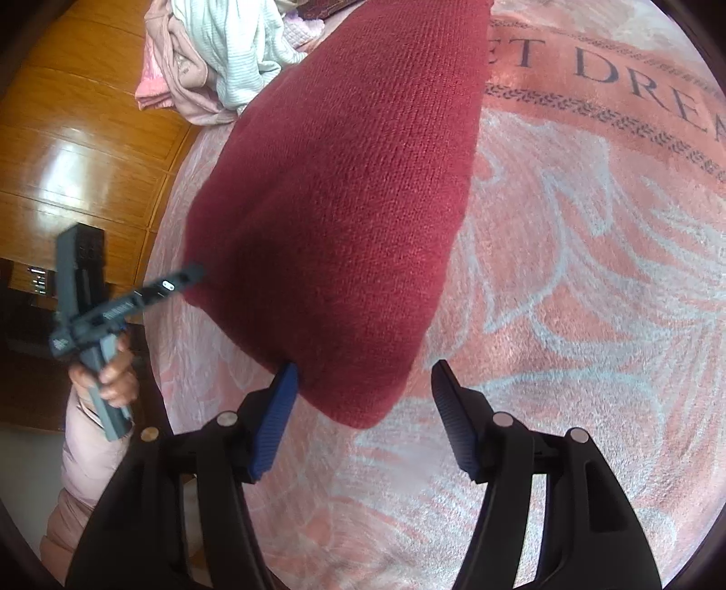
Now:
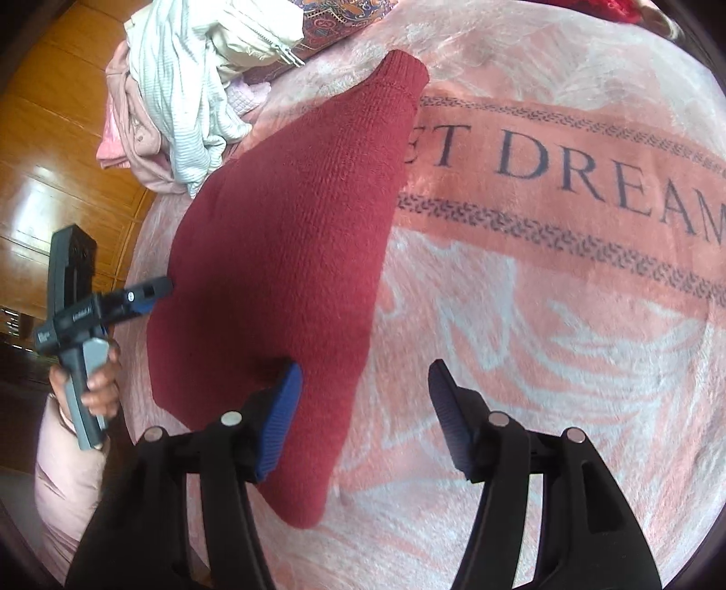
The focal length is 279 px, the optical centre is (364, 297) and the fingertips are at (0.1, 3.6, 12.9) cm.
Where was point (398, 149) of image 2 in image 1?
[478, 48]
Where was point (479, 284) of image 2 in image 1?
[577, 156]
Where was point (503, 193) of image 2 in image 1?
[584, 89]
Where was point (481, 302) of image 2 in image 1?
[582, 172]
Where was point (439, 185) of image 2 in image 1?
[523, 80]
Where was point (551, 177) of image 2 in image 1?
[622, 85]
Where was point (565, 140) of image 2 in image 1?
[628, 64]
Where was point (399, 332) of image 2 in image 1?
[500, 198]
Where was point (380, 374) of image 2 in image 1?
[481, 242]
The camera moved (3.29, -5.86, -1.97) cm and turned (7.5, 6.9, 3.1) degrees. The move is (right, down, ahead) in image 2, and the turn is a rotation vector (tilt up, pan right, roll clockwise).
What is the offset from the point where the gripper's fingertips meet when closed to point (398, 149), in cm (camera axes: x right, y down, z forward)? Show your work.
Same point in image 1: (478, 48)
Lens distortion: too large to triangulate
Depth by eye ≈ 15.2 cm
Right of the camera ≈ 2.0 cm
Down from the camera ≈ -9.0 cm
Offset = (right, down, depth) − fingertips = (2.0, -9.0, 15.2) − (0.1, 3.6, 12.9) = (1.9, -12.6, 2.3) cm
Between the fingers? no
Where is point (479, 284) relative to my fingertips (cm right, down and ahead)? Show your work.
Same point in image 1: (577, 156)
Lens distortion: too large to triangulate
Depth by eye ≈ 14.2 cm
Right of the camera ≈ 6.2 cm
Down from the camera ≈ -0.7 cm
Offset = (right, down, depth) − fingertips = (6.2, -0.7, 14.2) − (0.1, 3.6, 12.9) = (6.1, -4.3, 1.3) cm
Between the fingers? no
